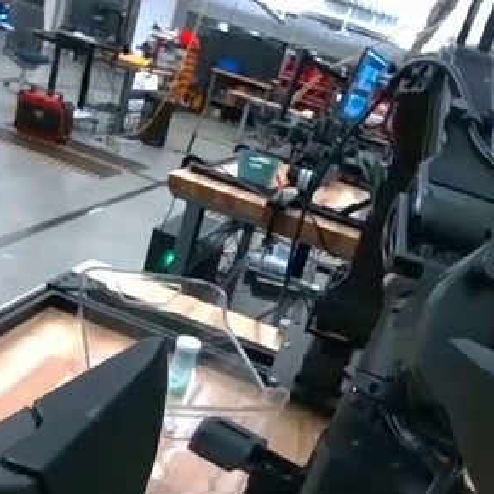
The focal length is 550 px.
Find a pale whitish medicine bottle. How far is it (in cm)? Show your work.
Position in the image: (188, 344)
Edges: (172, 395), (191, 335)
Span in the image = √((191 - 172)² + (395 - 335)²) = 63 px
Physical span ≈ 7.1 cm
Distance from the camera = focal length · physical span / span in the image = 550 · 7.1 / 63 = 62.0 cm
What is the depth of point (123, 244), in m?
3.330
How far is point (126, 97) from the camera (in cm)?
528.4
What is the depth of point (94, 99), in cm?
557.6
